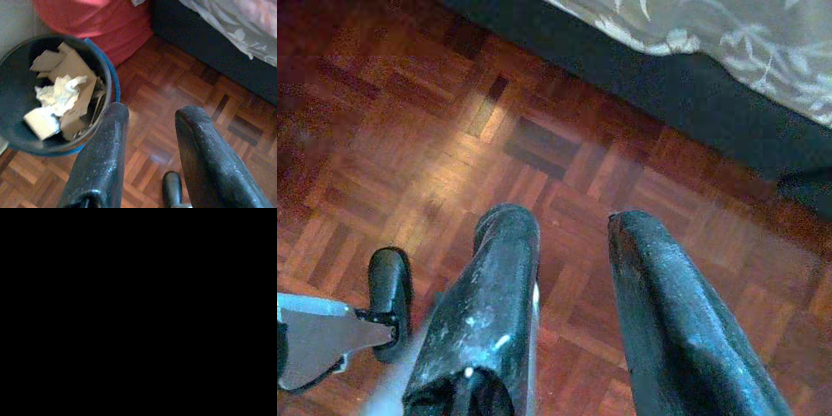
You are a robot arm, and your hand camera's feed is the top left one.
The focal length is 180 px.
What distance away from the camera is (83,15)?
0.421 m

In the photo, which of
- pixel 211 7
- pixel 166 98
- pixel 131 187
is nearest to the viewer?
pixel 211 7

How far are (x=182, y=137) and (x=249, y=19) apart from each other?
18.40 inches

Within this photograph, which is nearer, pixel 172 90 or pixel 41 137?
pixel 41 137

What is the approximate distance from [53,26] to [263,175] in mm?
862

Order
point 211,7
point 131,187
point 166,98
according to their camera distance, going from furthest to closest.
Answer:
1. point 166,98
2. point 131,187
3. point 211,7

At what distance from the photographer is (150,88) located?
73.2 centimetres

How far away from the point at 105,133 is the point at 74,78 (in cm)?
50.3

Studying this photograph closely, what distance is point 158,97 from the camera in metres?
0.725

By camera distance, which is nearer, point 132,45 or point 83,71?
point 83,71

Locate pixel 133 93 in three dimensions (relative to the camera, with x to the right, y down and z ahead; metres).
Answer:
(-0.021, -0.044, 0.728)

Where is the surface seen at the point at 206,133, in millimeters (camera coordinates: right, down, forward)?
(26, 12, 68)

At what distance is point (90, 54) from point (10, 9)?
203 mm

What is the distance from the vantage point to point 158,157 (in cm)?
66.9

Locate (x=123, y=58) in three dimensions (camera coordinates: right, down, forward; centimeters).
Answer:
(-6.0, -18.8, 72.1)

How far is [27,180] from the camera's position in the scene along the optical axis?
2.115 ft

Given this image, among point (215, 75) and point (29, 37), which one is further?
point (215, 75)

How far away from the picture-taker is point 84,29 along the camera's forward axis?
46.1 cm

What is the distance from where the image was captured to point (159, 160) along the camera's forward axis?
66.6cm

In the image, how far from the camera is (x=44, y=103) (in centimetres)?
55.5

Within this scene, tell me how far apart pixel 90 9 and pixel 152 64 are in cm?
38.1

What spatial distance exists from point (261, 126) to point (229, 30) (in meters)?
0.432

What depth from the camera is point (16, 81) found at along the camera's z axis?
47.9 centimetres
